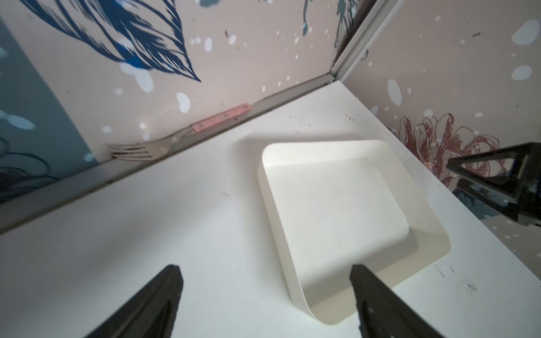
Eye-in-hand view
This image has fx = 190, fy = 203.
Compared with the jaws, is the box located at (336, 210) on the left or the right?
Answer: right
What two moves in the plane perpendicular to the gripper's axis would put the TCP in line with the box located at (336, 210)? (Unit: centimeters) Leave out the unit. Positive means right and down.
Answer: 10.5, 10.0
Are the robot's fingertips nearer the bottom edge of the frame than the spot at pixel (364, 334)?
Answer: no
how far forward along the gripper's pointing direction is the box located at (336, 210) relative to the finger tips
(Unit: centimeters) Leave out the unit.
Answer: 16.7
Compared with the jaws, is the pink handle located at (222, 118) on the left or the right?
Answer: left
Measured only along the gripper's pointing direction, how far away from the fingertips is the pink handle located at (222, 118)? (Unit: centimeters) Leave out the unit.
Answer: 24.8
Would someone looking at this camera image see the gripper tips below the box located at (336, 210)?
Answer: yes
